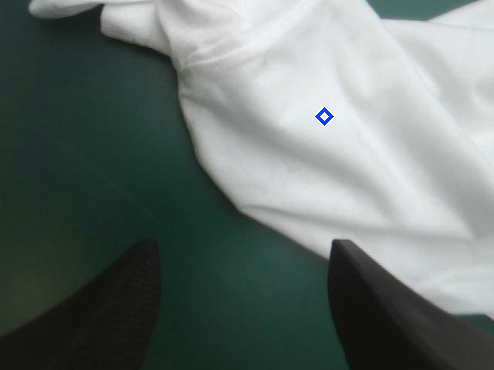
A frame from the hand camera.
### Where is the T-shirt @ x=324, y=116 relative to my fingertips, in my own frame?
4.4 centimeters right; 2.3 centimeters up; 10.5 centimeters forward

